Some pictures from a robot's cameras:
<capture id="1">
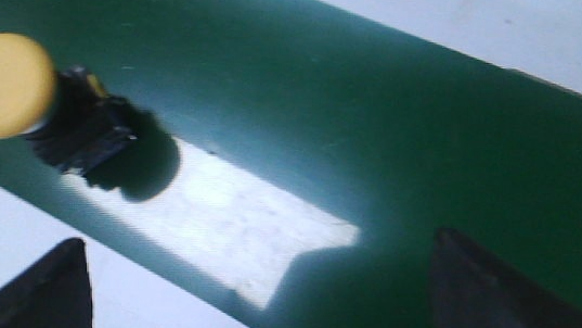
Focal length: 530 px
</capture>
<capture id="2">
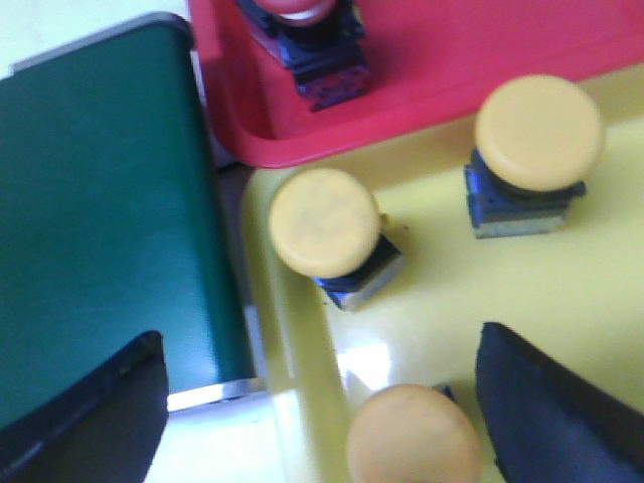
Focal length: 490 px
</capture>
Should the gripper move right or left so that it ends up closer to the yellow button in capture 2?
right
